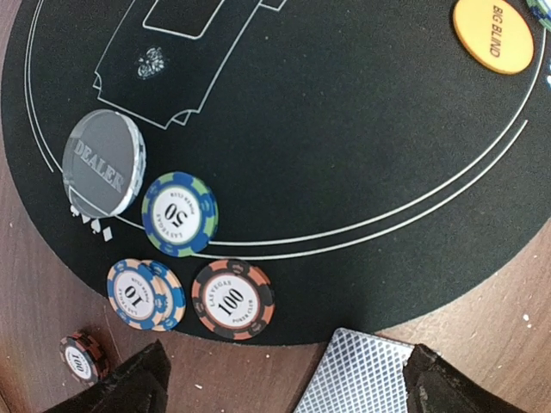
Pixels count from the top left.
forward reach from the gripper tips to the grey dealer disc: 3 in
left-right and up-down from the gripper's centerline to the grey dealer disc: left by 4 in; up by 2 in
